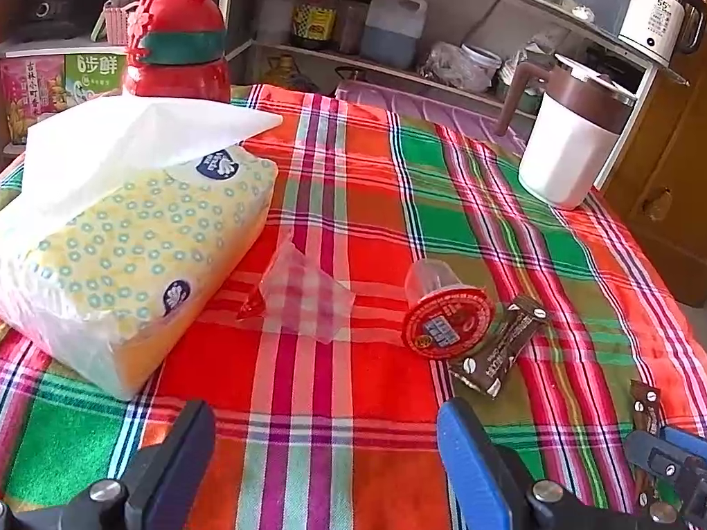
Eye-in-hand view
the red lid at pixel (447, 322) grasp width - 5 centimeters
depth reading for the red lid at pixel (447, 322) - 19 centimeters
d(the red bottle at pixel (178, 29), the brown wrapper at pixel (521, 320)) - 26 centimeters
